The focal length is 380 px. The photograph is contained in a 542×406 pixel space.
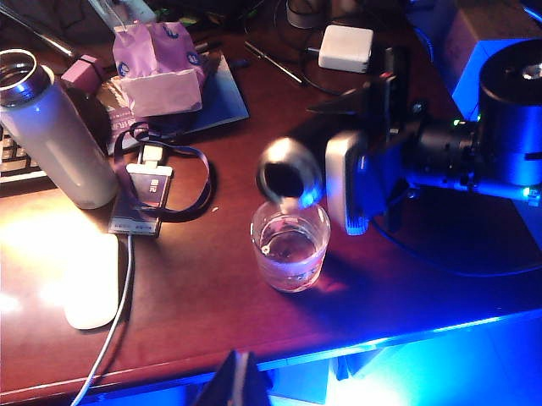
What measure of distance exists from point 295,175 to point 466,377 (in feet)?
3.74

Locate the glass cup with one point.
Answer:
[290,247]

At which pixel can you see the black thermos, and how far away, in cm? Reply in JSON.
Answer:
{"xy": [292, 169], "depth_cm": 29.7}

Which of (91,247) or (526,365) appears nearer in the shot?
(91,247)

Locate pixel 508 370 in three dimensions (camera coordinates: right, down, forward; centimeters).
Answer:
(69.0, 50.1, 115.4)

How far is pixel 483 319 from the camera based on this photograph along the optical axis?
424 mm

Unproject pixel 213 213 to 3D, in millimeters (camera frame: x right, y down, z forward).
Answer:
(-83, 12, 496)

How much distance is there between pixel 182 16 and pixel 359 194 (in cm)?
56.1

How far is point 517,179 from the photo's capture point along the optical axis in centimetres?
28.2

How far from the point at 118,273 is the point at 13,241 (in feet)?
0.50

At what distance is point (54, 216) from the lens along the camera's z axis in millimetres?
498

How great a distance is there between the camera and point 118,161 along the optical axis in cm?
53.4

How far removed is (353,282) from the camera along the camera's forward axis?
1.462ft

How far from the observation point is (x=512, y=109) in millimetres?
247

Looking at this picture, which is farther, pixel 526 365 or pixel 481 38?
pixel 526 365

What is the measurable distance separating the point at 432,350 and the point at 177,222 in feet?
3.32

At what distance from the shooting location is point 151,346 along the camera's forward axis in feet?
1.36

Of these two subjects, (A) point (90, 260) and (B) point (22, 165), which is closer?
(A) point (90, 260)

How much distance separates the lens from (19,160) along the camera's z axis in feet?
1.69
